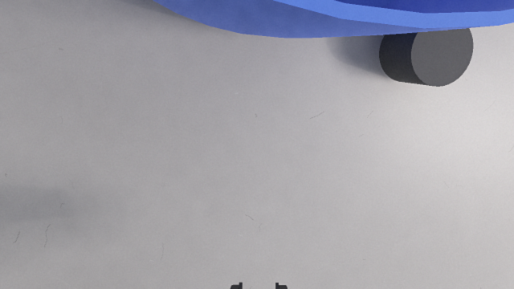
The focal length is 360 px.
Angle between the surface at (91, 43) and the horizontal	0 deg
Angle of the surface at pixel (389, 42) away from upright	0 deg
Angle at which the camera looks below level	72 deg
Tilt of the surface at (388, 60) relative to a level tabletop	90 deg
